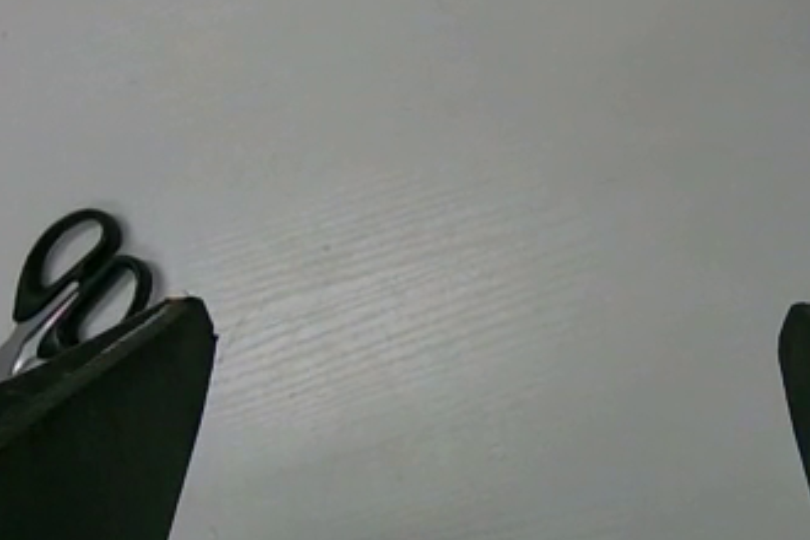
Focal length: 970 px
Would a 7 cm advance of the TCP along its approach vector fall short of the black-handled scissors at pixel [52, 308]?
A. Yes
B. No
A.
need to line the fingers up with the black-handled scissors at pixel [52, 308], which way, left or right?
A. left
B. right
A.
